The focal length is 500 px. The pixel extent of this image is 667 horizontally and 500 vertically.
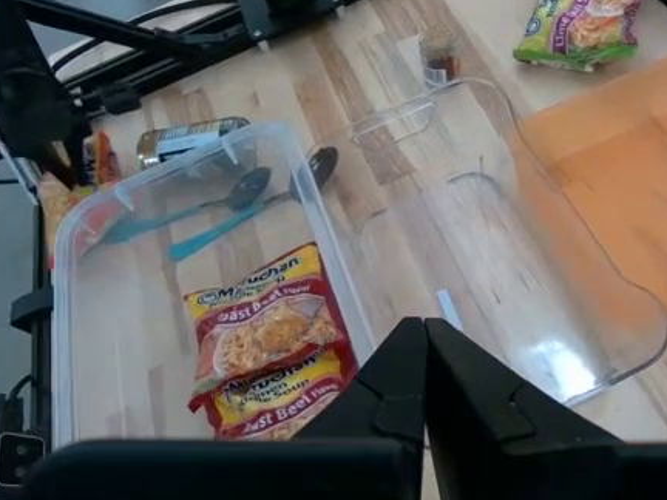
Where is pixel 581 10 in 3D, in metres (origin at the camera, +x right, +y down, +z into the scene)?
(0.250, -0.243, 0.484)

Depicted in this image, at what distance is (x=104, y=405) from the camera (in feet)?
1.57

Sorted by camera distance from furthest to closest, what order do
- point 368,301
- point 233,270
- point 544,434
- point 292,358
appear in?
point 233,270 > point 368,301 > point 292,358 > point 544,434

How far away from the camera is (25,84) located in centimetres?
45.4

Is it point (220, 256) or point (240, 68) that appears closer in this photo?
point (220, 256)

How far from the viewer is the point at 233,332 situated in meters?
0.40

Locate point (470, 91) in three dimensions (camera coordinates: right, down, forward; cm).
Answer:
(14.7, -17.0, 52.6)

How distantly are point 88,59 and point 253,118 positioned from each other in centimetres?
30.0

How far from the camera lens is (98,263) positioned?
56.3cm

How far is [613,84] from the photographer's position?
15.84 inches

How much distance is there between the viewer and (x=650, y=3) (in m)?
0.51

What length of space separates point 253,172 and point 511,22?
34.0cm

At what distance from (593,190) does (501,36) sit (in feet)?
0.75

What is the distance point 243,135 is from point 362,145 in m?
0.19

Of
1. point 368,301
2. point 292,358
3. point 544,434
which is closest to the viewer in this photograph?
point 544,434

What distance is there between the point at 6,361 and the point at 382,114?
1527 millimetres

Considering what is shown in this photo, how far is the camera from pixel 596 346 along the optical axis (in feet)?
1.21

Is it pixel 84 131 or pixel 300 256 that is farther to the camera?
pixel 84 131

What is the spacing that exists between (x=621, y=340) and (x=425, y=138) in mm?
269

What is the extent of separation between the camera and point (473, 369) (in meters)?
0.08

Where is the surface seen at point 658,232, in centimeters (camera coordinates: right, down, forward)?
(27.3, -1.5, 39.7)

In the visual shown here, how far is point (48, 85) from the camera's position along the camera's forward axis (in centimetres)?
46.3

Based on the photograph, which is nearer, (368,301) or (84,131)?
(368,301)
